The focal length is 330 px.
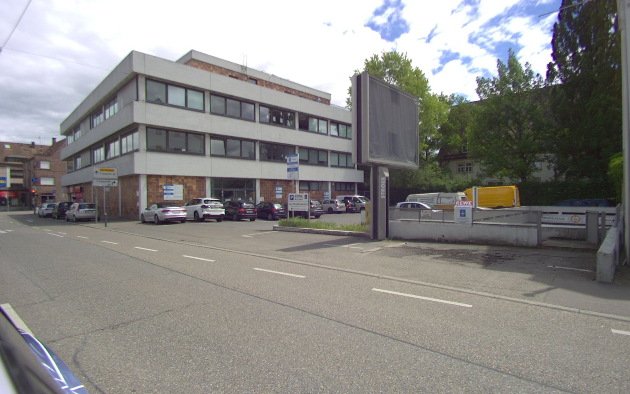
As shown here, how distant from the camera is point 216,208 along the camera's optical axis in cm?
2236

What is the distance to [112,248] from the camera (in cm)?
1073

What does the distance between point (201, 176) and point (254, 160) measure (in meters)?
6.13

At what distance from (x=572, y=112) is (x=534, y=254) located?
38.5 metres

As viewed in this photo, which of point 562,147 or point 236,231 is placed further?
point 562,147

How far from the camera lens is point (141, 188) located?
24.6 metres

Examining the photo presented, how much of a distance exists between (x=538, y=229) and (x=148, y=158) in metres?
24.2

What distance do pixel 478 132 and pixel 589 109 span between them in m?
11.8

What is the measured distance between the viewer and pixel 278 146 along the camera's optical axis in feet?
113

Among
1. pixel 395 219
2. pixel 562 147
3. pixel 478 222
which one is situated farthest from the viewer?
pixel 562 147

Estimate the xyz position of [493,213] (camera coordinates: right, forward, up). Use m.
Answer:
(5.38, 9.59, -0.49)

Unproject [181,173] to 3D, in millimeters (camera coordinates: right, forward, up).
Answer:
(-10285, 26110, 1714)

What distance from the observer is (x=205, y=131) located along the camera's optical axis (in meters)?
27.6

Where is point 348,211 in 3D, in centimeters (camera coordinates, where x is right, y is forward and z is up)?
(406, 3440, -163)

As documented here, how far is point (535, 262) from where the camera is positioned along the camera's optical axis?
677cm

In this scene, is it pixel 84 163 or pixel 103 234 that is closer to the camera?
pixel 103 234

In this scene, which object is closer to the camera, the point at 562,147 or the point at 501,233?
the point at 501,233

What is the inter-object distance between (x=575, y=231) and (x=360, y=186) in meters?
38.2

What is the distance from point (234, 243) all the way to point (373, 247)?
4902mm

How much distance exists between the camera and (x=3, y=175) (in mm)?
73394

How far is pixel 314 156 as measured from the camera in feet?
136

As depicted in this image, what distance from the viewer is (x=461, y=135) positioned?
6066 cm

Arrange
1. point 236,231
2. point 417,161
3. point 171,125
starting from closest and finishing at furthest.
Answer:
point 417,161, point 236,231, point 171,125
